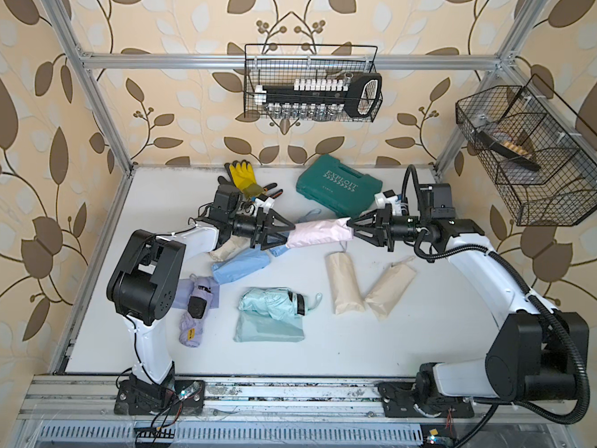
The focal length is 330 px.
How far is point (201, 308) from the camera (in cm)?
85.4
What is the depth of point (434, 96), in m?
1.04
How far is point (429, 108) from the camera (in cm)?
107.5
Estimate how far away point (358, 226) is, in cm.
76.3
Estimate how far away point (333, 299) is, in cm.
89.7
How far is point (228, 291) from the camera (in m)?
0.93
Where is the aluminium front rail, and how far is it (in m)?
(40, 397), 0.768 m
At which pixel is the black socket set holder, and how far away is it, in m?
(357, 94), 0.853 m
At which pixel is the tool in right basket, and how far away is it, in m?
(507, 150), 0.754 m
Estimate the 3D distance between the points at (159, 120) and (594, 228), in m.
1.18
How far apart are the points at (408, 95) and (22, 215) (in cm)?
110.8
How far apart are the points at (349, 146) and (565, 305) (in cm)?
73.1
